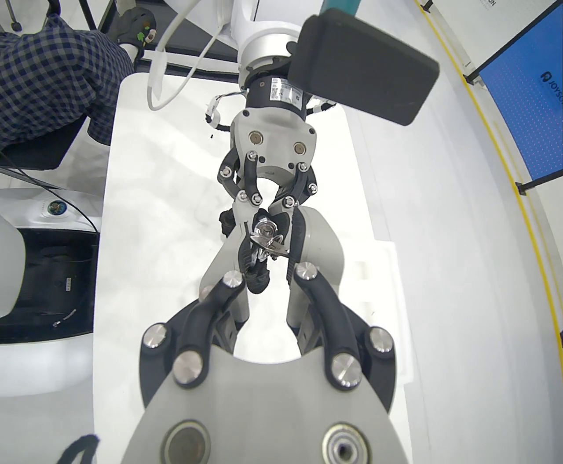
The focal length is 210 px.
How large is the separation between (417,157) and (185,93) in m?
1.802

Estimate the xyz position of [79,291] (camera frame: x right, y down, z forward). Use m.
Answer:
(-0.604, 0.209, 0.608)

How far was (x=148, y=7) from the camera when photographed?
0.809 metres

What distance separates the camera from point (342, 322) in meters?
0.068

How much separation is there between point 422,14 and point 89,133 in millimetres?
4347

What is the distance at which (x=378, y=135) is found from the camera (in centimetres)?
159.4

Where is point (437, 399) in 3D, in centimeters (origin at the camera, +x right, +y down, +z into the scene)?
(92.4, 100.6, 109.4)

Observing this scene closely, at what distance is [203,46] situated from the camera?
82.9cm

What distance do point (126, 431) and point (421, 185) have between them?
195.2cm

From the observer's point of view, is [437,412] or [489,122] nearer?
[437,412]

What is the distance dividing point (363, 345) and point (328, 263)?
0.115 feet

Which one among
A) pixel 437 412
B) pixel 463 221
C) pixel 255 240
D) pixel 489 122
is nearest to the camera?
pixel 255 240

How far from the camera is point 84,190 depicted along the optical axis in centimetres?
87.4

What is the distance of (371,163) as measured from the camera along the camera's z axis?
148.1cm

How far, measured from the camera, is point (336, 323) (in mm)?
67

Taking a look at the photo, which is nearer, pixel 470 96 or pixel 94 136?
pixel 94 136

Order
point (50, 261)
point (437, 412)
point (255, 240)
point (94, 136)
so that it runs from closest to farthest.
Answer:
point (255, 240) → point (50, 261) → point (94, 136) → point (437, 412)

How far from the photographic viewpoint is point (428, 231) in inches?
56.91

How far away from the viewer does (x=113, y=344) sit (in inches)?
13.15

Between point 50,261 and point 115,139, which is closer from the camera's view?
point 115,139

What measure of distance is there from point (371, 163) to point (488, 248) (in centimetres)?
123.2

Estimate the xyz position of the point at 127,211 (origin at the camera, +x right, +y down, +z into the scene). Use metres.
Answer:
(-0.286, -0.024, 0.394)

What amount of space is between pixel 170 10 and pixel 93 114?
0.683 m
